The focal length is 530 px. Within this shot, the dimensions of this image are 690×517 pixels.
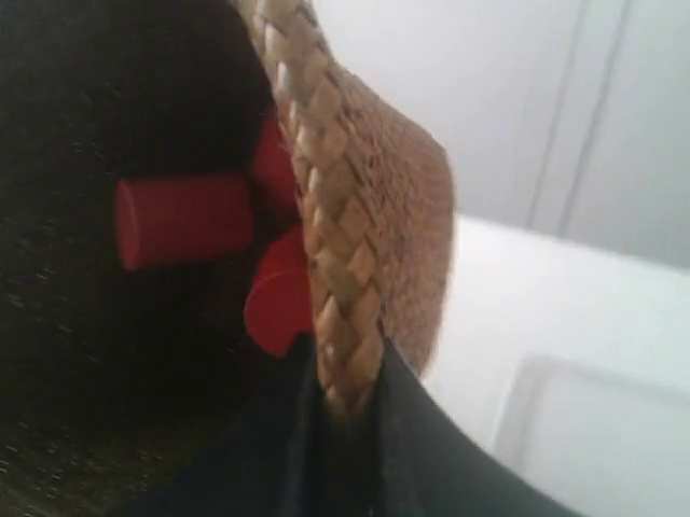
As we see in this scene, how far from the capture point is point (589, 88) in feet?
2.246

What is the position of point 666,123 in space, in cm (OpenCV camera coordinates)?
(40.0, -14.0, 66.5)

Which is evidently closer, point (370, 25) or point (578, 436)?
point (578, 436)

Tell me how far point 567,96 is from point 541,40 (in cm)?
8.0

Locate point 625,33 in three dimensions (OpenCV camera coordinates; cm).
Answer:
(33.5, -24.1, 63.8)

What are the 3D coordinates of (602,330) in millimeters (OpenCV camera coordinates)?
(262, 95, 544)

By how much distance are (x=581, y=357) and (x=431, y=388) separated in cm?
15.1

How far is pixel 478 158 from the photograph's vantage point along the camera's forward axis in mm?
780

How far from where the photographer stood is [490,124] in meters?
0.750

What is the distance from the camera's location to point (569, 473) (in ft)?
1.325

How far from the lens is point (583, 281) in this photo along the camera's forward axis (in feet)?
2.034

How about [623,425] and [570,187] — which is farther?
[570,187]

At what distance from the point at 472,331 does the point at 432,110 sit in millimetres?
361

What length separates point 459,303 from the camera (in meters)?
0.593

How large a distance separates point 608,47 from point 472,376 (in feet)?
1.451

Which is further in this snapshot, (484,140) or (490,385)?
(484,140)

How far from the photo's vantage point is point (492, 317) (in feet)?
1.865

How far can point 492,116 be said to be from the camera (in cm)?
74.4

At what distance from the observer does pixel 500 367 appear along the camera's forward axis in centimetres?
50.3

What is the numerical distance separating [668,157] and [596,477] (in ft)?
1.473

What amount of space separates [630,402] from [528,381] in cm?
8.2
